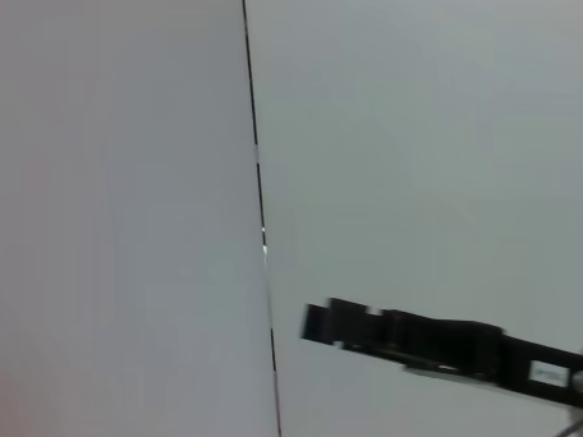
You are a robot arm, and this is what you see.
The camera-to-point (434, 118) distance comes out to 32.0 inches.
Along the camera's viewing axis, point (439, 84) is 32.0 inches out.
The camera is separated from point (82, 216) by 24.8 inches.
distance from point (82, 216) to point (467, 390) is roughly 16.3 inches
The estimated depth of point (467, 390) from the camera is 30.7 inches.
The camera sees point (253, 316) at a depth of 33.3 inches.
